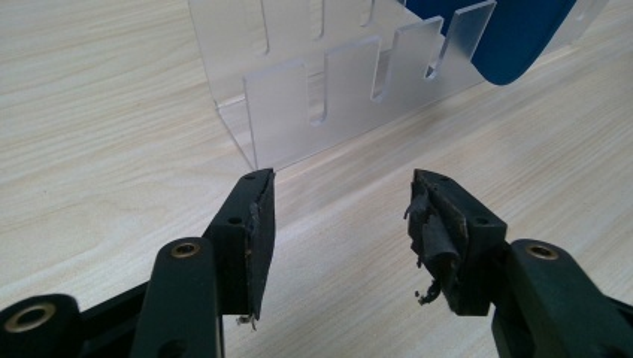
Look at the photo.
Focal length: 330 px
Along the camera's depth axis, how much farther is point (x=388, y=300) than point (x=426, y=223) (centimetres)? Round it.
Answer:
Around 5 cm.
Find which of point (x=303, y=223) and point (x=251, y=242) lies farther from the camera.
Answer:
Point (x=303, y=223).
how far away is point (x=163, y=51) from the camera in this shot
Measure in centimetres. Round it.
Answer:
Around 24 cm.
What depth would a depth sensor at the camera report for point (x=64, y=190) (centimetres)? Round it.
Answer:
Around 17 cm.
